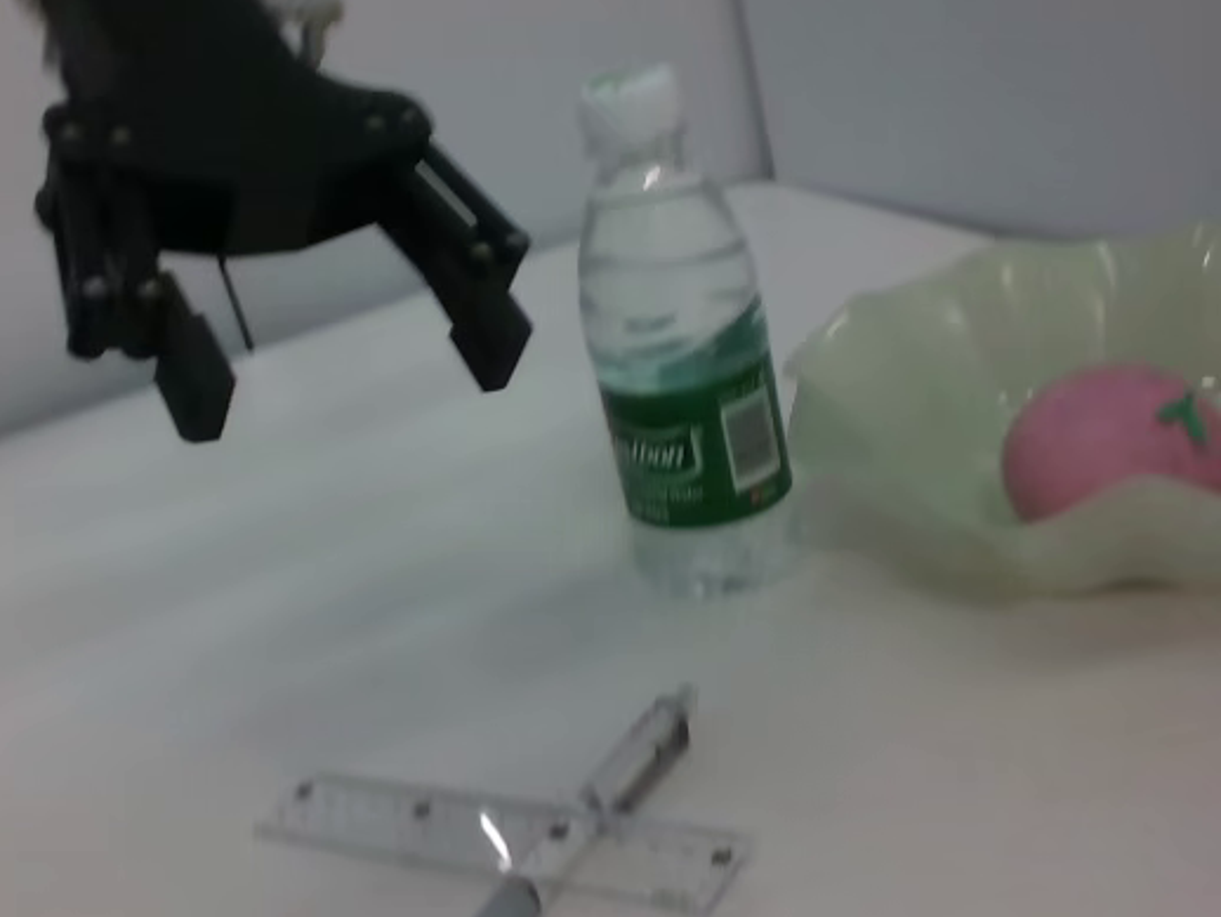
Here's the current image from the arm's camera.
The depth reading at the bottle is 45.9 cm.
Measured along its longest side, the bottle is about 17.5 cm.
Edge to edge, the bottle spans 5.8 cm.
